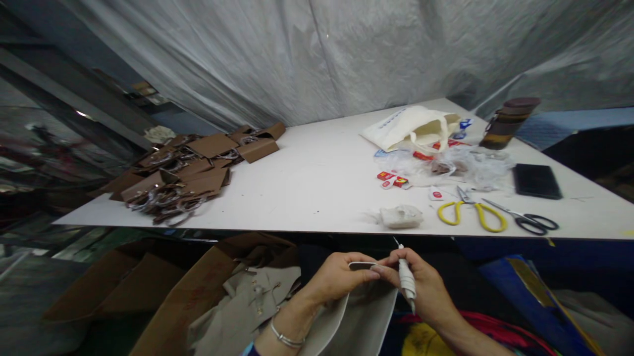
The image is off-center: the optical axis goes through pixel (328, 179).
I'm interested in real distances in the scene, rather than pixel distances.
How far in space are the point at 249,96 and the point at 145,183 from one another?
104.1 cm

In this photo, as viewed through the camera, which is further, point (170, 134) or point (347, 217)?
point (170, 134)

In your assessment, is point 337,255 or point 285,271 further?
point 285,271

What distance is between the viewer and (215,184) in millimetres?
813

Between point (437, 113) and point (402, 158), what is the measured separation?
306 mm

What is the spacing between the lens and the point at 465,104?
1076 millimetres

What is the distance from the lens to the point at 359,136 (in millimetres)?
940

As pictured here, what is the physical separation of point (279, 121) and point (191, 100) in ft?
2.453

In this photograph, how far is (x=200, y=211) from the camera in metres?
0.716

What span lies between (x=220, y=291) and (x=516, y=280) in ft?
3.646

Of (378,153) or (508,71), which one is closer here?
(378,153)

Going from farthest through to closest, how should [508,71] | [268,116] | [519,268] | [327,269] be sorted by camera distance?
[268,116] → [508,71] → [519,268] → [327,269]

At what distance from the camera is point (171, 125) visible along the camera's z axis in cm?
152.9

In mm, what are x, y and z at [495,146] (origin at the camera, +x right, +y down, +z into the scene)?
(647, -172, 609)

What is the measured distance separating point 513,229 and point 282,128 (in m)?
1.484

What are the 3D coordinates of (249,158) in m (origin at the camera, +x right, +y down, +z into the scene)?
(-0.501, -0.182, 0.985)

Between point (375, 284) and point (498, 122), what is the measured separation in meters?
0.754

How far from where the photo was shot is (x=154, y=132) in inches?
60.91

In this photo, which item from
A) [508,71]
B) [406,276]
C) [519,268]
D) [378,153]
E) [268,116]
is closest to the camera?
[406,276]

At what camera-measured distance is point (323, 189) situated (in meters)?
0.626

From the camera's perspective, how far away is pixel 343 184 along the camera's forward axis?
0.618 meters

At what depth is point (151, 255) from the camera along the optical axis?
1.084m

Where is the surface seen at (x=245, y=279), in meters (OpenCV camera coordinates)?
(-0.437, 0.695, 0.823)
